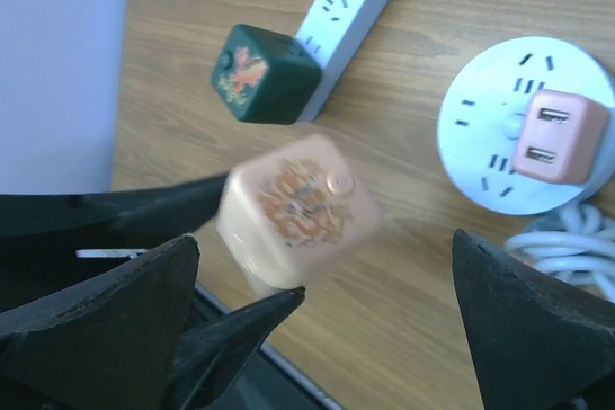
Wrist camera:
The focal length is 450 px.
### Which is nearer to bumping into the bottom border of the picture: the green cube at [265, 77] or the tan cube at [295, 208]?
The tan cube.

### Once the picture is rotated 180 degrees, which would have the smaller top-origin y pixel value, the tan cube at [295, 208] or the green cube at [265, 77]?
The tan cube.

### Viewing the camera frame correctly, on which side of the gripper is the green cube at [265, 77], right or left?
Left.

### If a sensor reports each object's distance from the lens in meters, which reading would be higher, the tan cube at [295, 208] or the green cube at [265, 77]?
The green cube.

